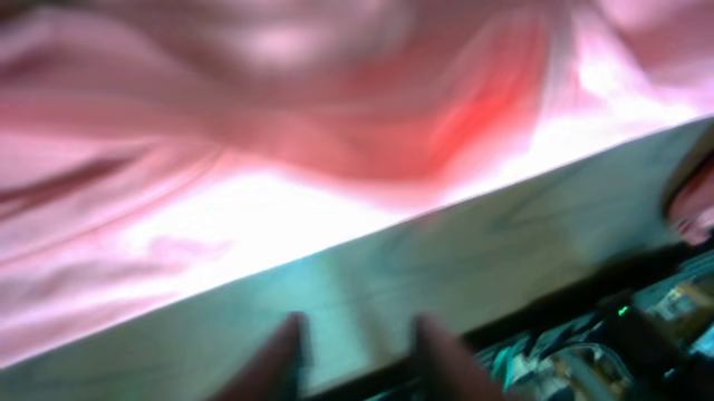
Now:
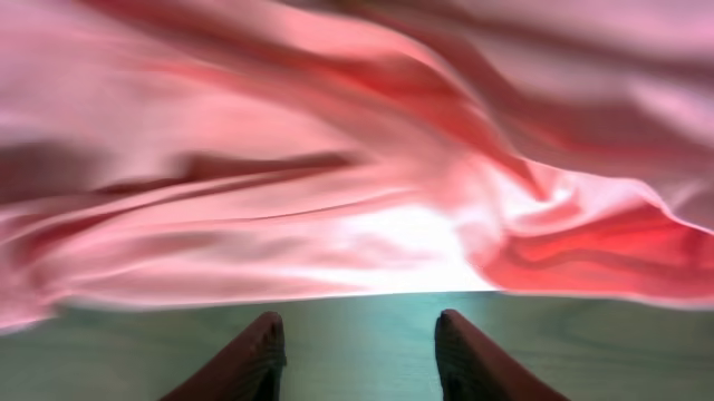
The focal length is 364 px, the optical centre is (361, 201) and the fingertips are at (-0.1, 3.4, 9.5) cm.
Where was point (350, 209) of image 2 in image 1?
[129, 219]
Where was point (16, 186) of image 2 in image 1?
out of view
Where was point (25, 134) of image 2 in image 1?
out of view
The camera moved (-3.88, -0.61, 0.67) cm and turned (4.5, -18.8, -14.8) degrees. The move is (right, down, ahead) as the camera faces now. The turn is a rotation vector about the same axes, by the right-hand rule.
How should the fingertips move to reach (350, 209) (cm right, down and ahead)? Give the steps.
In image 1: (129, 219)
Lens distortion: small
Without the rotation = (129, 219) rotated by (-4.5, 18.8, 14.8) degrees = (270, 205)
Parallax in x = 270 - 350 = -80 px
Pixels from centre = 270 - 361 = -91 px
Depth = (focal length · move right - pixels from centre · move ahead) / parallax = (364 · (-3.88) - (-91) · 0.67) / (-80) = (-1412.32 - (-60.97)) / (-80) = -1351.35 / (-80) = 16.9 cm
Right of the camera = (x - centre x) · depth / focal length = (350 - 361) · 16.9 / 364 = -0.5 cm
Down from the camera = (y - centre y) · depth / focal length = (209 - 201) · 16.9 / 364 = 0.4 cm
From the fingertips = (right, down, depth) - fingertips = (-0.5, 0.4, 16.9) - (-0.1, 3.4, 9.5) = (-0.4, -3.0, 7.4) cm
Is that point where the fingertips would close? no
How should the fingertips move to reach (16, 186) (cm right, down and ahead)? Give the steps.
In image 1: out of view, so can't triangulate
Depth ≈ 17.3 cm
Right of the camera ≈ -16.7 cm
Down from the camera ≈ -0.7 cm
From the fingertips = (right, down, depth) - fingertips = (-16.7, -0.7, 17.3) - (-0.1, 3.4, 9.5) = (-16.6, -4.1, 7.8) cm
Is that point where the fingertips would close? no
